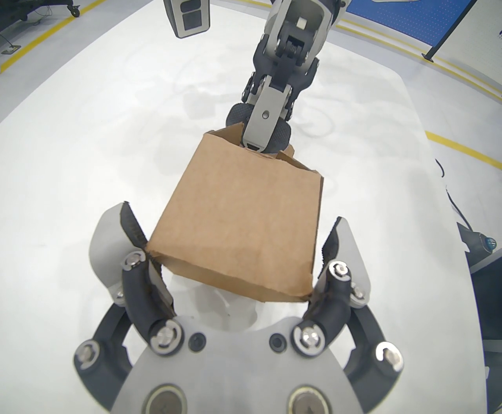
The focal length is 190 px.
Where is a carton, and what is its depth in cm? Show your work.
Pixel: (239, 220)
Edge pixels: (172, 195), (314, 248)
Apparent span = sqrt((314 - 172)^2 + (248 - 195)^2) = 152 px
True span ≈ 7.9 cm
Depth = focal length * true span / apparent span = 190 * 7.9 / 152 = 9.9 cm
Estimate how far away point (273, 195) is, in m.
0.108
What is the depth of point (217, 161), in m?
0.110
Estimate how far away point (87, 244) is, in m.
0.150
